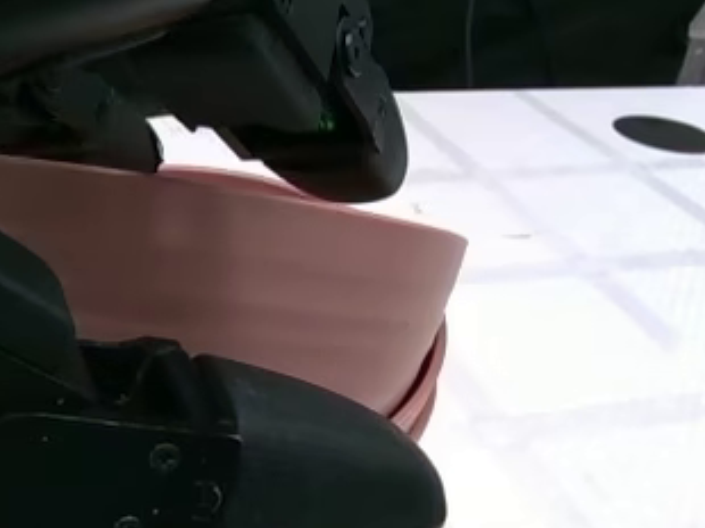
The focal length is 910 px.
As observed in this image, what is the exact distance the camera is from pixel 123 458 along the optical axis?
0.091m

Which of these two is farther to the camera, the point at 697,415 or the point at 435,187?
the point at 435,187

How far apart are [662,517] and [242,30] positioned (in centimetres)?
21.0

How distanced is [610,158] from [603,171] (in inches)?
0.88

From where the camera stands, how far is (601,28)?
0.953 meters

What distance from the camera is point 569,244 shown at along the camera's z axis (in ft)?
1.359

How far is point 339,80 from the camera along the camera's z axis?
0.135 metres

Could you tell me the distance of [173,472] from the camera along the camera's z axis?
0.093m

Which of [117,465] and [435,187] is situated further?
[435,187]

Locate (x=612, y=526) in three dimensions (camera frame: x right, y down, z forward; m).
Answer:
(0.071, 0.072, 0.261)

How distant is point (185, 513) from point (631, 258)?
13.61 inches

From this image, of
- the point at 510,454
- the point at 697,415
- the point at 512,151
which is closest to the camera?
the point at 510,454

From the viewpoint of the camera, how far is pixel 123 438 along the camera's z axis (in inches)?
3.56

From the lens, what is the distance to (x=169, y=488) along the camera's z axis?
0.306 ft

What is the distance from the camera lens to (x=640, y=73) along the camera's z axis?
999 mm

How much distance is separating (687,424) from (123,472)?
256 mm

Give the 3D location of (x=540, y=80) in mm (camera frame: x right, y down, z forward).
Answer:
(191, -190, 955)

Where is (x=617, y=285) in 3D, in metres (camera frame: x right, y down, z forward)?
(0.107, 0.008, 0.385)

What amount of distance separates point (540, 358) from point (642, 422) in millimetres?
41

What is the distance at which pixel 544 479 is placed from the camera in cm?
27.5

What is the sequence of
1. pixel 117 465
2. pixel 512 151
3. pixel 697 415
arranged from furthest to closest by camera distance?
pixel 512 151 > pixel 697 415 > pixel 117 465

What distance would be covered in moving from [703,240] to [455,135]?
14.6 cm
